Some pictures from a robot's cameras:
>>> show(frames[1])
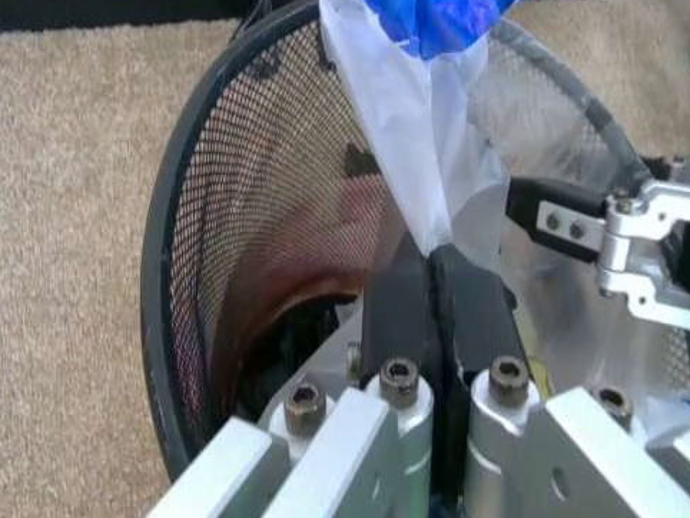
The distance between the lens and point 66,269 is 40.7 centimetres.
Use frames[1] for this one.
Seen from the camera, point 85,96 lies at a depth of 46.0 centimetres.
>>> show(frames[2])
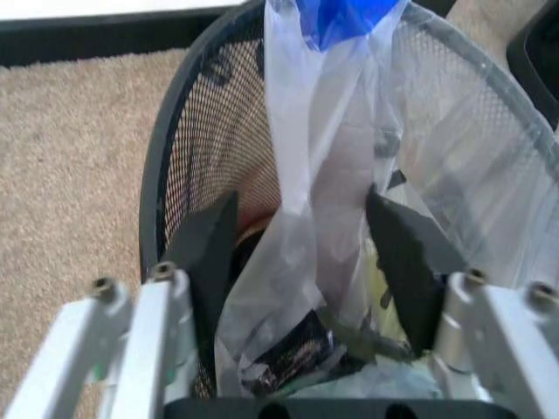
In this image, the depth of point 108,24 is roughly 39.4 centimetres.
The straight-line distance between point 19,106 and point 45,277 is 18.5 centimetres.
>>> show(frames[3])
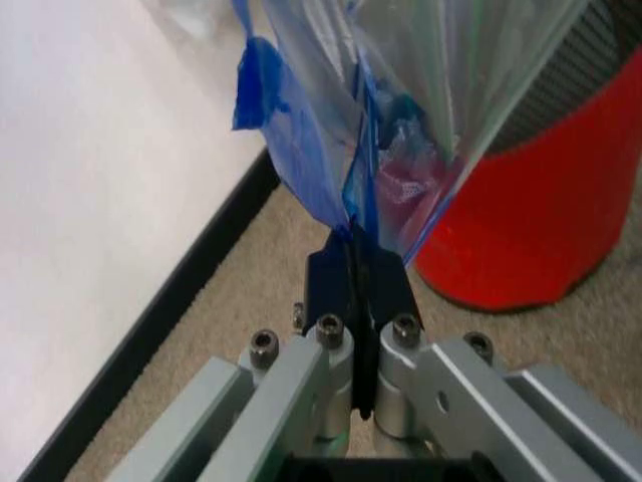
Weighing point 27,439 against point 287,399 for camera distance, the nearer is point 287,399.
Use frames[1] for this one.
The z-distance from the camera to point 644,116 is 64.6 centimetres.
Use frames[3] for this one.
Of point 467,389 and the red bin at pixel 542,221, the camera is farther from the red bin at pixel 542,221.
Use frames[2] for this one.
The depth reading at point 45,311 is 31.0 centimetres.
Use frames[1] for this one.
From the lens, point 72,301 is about 40.1 centimetres away.
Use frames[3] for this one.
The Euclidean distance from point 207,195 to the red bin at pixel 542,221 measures 40.0 centimetres.
